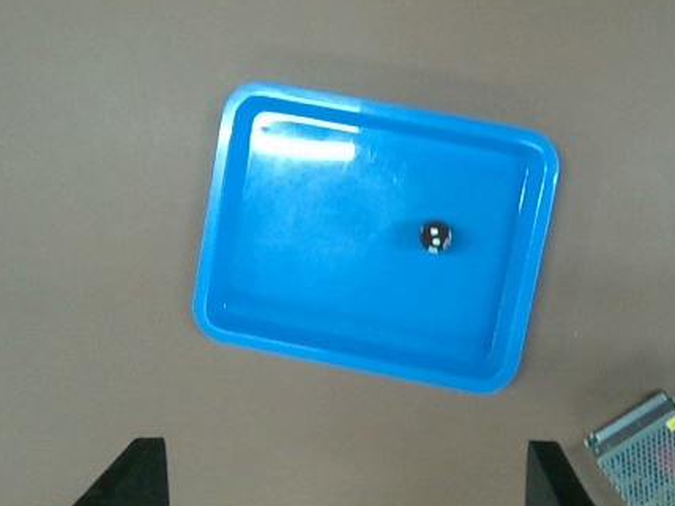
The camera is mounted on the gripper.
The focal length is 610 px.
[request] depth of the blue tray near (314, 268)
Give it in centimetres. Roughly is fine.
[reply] 64 centimetres
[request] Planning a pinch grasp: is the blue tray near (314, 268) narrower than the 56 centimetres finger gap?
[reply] yes
